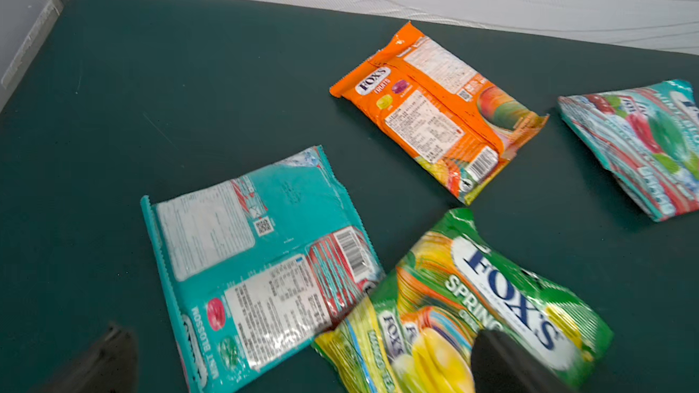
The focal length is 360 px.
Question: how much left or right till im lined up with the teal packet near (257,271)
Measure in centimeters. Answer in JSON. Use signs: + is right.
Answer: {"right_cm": -3.2}

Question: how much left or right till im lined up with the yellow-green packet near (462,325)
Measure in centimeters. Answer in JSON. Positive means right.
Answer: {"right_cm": 10.5}

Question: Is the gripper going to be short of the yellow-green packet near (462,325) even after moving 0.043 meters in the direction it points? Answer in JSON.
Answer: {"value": true}

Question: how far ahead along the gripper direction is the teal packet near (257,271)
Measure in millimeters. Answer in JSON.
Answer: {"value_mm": 121}

